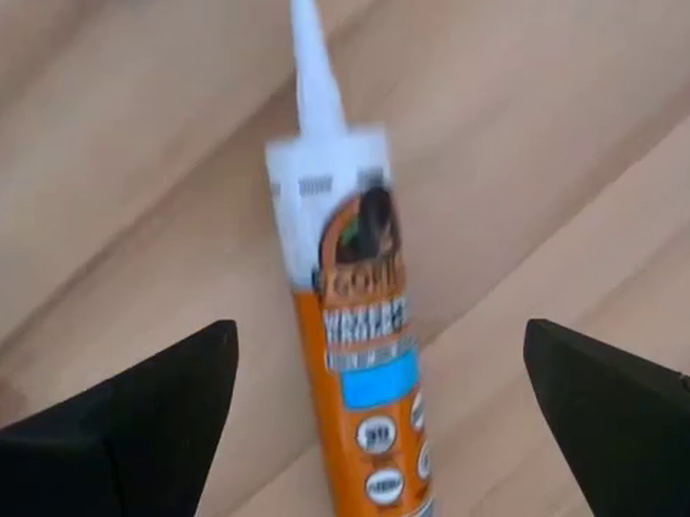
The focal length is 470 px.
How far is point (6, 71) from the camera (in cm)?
18.5
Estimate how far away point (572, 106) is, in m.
0.220
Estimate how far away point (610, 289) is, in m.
0.244
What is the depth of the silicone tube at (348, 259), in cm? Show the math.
Real size ~ 4.5 cm
Opposite edges: (286, 269), (400, 252)
Apparent size = sqrt((400 - 286)**2 + (269 - 252)**2) = 115 px
Depth = focal length * real size / apparent size = 470 * 4.5 / 115 = 18.4 cm
